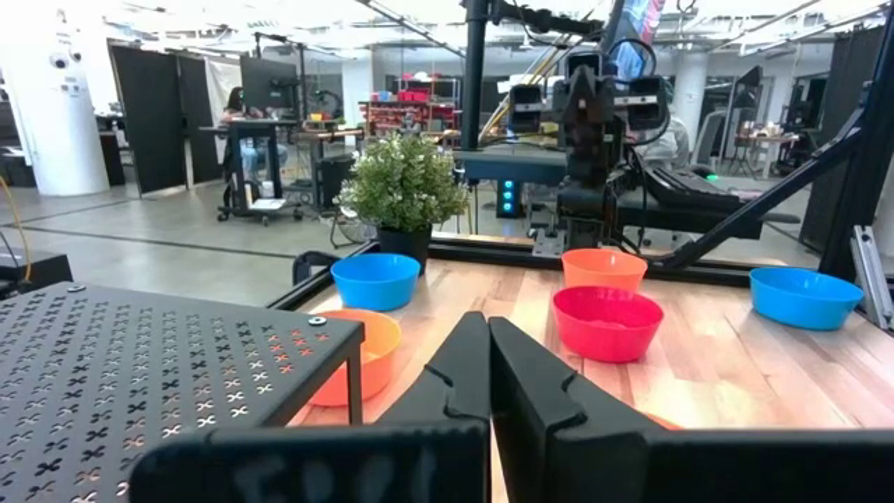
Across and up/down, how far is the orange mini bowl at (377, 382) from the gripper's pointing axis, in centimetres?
8 centimetres to the left, then 20 centimetres down
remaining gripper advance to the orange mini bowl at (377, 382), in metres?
0.26 metres
